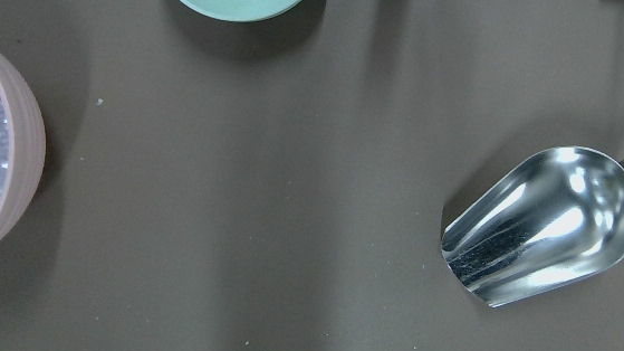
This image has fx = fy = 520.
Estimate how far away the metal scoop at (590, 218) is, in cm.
37.1
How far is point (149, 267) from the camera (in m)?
0.414
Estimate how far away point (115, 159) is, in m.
0.419
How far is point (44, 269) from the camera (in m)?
0.415
